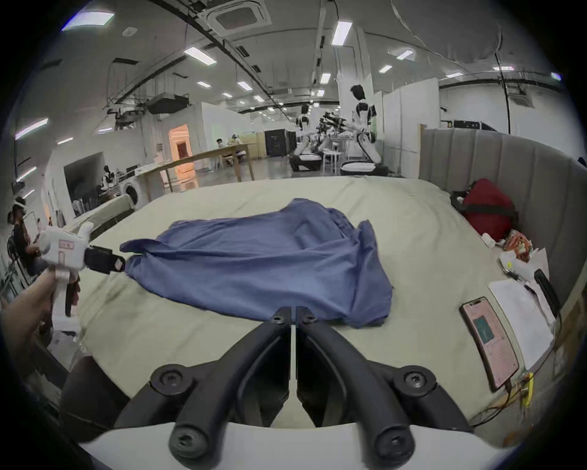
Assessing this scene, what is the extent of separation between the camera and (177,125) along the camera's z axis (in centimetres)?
526.7

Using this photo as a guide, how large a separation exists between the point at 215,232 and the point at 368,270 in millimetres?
397

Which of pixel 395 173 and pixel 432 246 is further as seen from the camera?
pixel 395 173

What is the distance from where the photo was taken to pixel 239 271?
296 mm

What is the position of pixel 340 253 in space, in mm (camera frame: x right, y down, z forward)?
(79, 30, 284)

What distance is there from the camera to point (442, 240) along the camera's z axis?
1.109 feet

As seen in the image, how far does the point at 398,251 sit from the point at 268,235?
0.30m

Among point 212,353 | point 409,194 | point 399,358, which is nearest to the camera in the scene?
point 399,358

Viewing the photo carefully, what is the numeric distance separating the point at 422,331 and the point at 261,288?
248mm

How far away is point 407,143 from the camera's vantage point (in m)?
2.31

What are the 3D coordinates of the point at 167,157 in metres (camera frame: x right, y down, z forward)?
(-5.605, -3.449, 5.848)

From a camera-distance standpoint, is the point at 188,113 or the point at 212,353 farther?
the point at 188,113

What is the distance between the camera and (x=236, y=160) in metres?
1.82

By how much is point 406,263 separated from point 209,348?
0.37 metres

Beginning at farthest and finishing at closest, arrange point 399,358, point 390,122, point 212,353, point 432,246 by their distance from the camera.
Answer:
point 390,122 → point 432,246 → point 212,353 → point 399,358

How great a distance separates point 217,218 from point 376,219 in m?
0.52

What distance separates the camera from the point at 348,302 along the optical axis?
221mm

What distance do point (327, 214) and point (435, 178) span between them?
826mm

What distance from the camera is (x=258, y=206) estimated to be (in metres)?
0.62

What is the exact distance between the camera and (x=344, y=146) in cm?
338.4

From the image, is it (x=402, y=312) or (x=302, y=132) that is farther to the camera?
(x=302, y=132)

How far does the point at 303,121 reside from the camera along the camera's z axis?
123.13 inches

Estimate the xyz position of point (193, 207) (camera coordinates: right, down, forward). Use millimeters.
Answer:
(-472, -133, 729)
